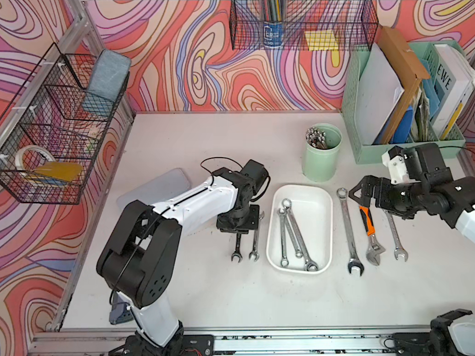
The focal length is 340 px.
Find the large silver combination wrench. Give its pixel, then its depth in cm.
(354, 263), 87.5 cm
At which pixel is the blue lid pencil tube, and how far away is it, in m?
(273, 11), 0.794 m
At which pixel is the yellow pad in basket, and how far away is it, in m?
(65, 171), 0.685 m
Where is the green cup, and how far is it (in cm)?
(320, 163), 98.4 cm
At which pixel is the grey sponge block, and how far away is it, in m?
(110, 72), 0.823 m
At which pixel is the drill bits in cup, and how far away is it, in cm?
(317, 138), 92.1 cm
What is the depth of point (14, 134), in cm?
67.1
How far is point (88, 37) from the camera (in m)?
0.991
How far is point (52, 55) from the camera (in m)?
0.833
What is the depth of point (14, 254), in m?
0.727
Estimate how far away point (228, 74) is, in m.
1.145
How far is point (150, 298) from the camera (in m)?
0.476
